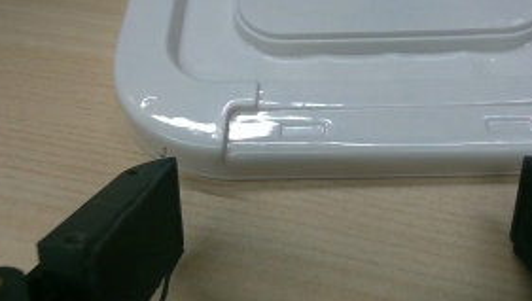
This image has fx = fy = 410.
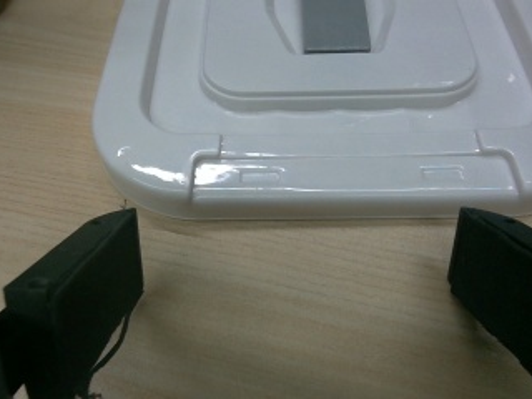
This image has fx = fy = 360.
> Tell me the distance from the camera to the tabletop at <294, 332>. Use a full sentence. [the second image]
Looking through the camera, the tabletop at <294, 332> is about 0.096 meters away.
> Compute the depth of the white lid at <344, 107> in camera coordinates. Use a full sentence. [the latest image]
Seen from the camera, the white lid at <344, 107> lies at a depth of 0.122 meters.
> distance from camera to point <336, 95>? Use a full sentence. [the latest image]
The photo places point <336, 95> at a depth of 0.121 meters.
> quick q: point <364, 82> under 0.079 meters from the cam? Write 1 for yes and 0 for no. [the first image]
0
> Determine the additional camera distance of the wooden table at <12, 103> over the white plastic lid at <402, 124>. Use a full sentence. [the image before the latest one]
Depth-wise, the wooden table at <12, 103> exceeds the white plastic lid at <402, 124> by 0.039 meters.
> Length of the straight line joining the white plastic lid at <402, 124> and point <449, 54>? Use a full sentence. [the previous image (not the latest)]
Between the white plastic lid at <402, 124> and point <449, 54>, the distance is 0.033 meters.
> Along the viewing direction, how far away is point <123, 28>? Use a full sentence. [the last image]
Measured from the camera, point <123, 28> is 0.142 meters away.
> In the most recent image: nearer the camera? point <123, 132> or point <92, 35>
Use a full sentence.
Of the two, point <123, 132> and point <92, 35>, the one nearest the camera is point <123, 132>.
